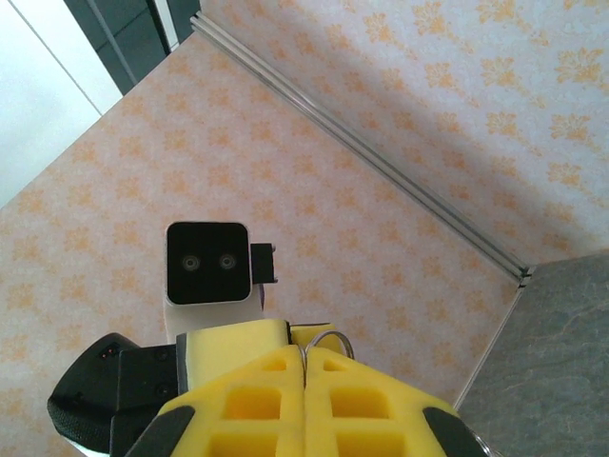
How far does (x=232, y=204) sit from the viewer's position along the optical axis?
2.647ft

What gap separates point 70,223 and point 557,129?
2.881 ft

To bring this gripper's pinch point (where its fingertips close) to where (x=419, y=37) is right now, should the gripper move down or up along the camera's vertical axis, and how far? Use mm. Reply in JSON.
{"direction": "up", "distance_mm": 315}

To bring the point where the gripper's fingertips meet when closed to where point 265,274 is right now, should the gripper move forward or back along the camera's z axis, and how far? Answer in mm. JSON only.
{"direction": "forward", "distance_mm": 114}

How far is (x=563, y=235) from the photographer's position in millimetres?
683

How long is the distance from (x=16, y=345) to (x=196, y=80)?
25.61 inches

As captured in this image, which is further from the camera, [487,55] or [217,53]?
[217,53]

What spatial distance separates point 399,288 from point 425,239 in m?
0.130

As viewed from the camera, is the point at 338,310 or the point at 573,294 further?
the point at 338,310

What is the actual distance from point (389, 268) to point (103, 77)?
236.0 cm

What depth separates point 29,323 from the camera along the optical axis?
2.303 feet

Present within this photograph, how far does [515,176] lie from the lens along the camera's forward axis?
64.8cm

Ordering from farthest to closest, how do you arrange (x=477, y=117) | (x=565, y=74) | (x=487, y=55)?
(x=477, y=117) > (x=487, y=55) > (x=565, y=74)

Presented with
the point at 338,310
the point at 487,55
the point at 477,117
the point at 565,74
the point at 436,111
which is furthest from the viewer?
the point at 338,310

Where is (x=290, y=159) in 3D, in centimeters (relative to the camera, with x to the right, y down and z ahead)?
(-4.0, -15.0, 84.8)

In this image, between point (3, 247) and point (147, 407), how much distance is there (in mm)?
785

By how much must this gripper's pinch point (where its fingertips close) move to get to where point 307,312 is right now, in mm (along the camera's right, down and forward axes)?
(-1, 147, 685)

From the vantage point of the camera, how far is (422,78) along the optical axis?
611 millimetres

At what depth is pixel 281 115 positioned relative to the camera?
867 mm

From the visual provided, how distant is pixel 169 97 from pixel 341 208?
46.3cm

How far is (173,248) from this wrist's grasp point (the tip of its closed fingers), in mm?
120

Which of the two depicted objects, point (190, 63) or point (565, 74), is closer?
point (565, 74)

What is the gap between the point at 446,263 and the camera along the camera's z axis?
0.840 metres

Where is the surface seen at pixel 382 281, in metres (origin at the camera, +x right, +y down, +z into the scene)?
(0.161, 0.122, 0.814)

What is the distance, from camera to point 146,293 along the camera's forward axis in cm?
74.1

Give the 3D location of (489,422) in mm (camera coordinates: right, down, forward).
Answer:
(293, 318, 595)

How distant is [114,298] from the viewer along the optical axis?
2.399 ft
